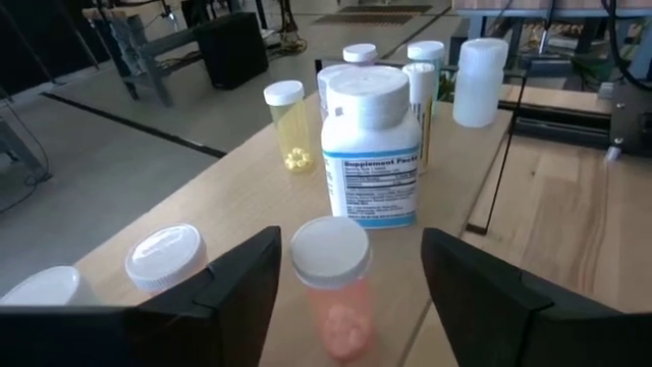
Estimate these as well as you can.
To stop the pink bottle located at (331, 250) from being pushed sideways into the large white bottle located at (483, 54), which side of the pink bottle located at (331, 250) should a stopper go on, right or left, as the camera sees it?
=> Right.
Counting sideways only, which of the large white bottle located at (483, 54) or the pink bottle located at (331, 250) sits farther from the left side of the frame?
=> The large white bottle.
